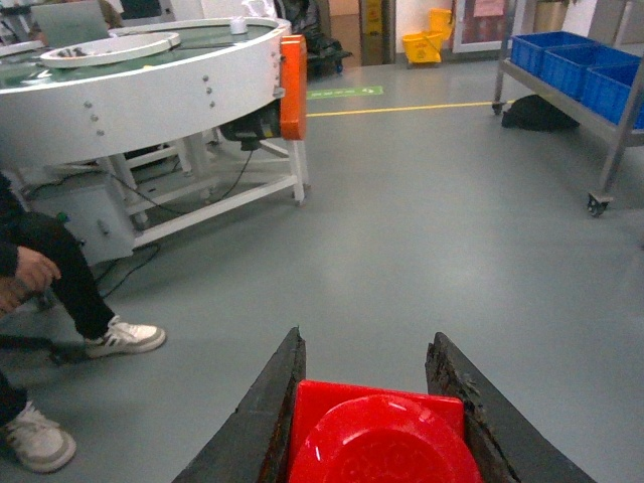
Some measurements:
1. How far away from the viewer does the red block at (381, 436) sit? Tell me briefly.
The red block at (381, 436) is at a depth of 0.07 m.
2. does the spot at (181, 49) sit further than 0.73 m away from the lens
Yes.
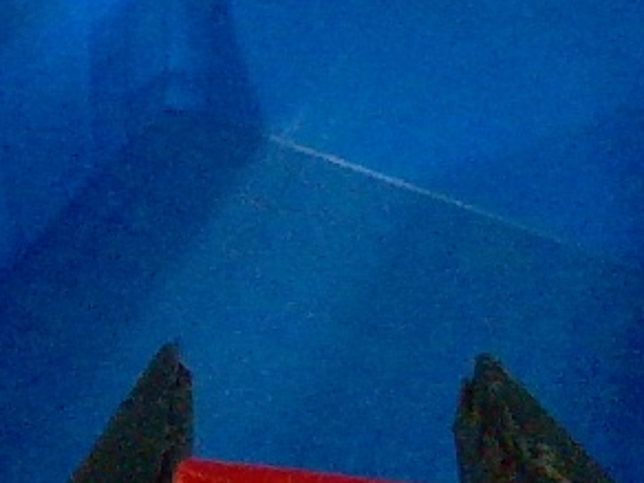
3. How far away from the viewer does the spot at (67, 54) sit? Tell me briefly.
The spot at (67, 54) is at a depth of 0.35 m.
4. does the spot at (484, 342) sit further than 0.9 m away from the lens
No.
